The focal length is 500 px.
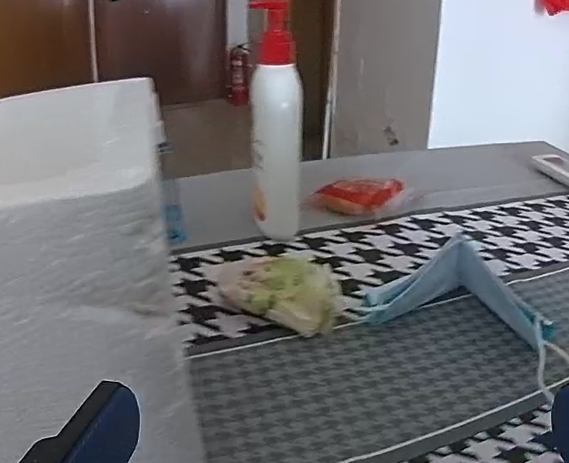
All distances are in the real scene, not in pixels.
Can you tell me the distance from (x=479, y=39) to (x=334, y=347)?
1375 millimetres

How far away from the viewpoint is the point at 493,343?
0.304 m

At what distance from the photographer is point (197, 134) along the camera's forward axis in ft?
10.179

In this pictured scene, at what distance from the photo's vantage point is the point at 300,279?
324mm

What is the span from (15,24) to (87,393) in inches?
62.99

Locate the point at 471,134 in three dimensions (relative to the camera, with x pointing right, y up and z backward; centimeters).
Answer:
(60.3, 32.0, -152.9)

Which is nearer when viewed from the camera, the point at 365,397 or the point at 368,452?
the point at 368,452

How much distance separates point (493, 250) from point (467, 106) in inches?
47.76

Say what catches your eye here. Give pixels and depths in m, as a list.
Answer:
- cloth (455, 274): 0.350 m

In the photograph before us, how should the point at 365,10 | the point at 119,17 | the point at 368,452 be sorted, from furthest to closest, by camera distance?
the point at 119,17 → the point at 365,10 → the point at 368,452

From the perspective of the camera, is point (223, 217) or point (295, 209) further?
point (223, 217)

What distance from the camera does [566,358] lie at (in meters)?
0.274

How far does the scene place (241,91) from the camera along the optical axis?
3664 mm

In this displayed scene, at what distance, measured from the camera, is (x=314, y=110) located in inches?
112.71

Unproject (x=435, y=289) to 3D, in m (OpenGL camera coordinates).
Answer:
(0.106, -0.041, -0.340)

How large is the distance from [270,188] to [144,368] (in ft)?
0.839

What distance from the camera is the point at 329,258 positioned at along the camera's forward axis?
401mm

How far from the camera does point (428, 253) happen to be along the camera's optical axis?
40.9 cm
